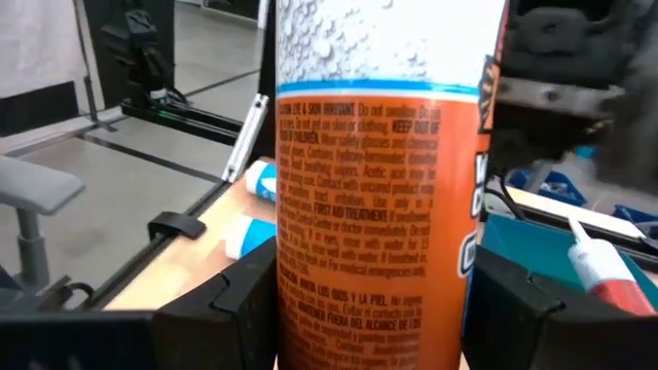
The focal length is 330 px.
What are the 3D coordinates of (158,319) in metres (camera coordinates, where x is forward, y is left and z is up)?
(0.036, 0.019, -0.015)

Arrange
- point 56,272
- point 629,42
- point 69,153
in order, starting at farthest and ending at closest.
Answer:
point 69,153
point 56,272
point 629,42

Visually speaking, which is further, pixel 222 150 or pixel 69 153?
pixel 222 150

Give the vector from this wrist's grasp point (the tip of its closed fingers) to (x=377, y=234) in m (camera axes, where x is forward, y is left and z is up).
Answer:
(-0.047, 0.002, 0.009)

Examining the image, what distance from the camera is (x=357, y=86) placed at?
0.191 ft

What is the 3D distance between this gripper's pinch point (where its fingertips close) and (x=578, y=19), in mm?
143

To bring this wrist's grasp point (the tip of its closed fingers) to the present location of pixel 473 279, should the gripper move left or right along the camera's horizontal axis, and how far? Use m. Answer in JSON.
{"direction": "right", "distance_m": 0.023}

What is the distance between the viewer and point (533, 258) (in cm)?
44.9

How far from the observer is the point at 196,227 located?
1.266 feet

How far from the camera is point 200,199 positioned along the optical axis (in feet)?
1.45

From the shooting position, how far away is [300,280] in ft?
0.23

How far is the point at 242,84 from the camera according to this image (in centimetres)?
327.4

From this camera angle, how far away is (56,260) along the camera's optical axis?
49.14 inches

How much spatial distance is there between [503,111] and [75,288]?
1.119 feet

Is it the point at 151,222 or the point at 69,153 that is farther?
the point at 69,153

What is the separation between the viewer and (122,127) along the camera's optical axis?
87.08 inches

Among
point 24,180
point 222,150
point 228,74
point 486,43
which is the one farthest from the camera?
point 228,74

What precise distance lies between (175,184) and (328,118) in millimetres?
1930

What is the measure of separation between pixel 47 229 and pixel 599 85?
178.2 cm

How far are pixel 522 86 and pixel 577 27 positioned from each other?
33mm

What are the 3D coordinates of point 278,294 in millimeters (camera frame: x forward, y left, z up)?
(80, 12, -26)

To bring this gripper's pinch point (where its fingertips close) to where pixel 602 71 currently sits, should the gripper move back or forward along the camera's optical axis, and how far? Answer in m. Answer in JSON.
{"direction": "forward", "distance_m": 0.033}

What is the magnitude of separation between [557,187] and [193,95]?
9.713ft

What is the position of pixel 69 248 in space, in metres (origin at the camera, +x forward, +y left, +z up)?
(1.305, 1.029, -0.248)

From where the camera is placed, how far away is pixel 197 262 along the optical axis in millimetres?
352

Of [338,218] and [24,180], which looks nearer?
[338,218]

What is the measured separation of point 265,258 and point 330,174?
0.03 metres
